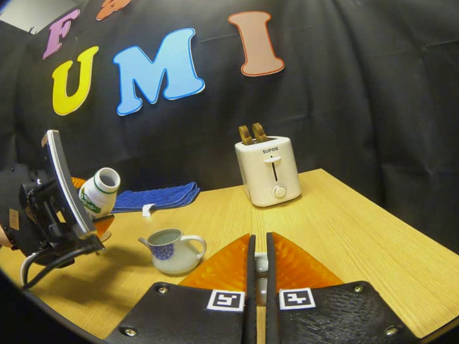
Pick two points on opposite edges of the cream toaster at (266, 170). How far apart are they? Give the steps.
Physical span ≈ 12.3 cm
Edges: (241, 176), (295, 164)
Span in the image = √((295 − 241)² + (176 − 164)²) = 55 px
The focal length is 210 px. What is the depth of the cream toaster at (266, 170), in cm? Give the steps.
Depth = focal length × physical span ÷ span in the image = 210 × 12.3 ÷ 55 = 47.0 cm
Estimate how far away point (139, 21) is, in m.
0.611
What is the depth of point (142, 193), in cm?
63.1
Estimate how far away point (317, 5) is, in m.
0.617
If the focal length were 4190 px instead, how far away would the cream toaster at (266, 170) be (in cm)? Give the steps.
Depth = focal length × physical span ÷ span in the image = 4190 × 12.3 ÷ 55 = 937.0 cm
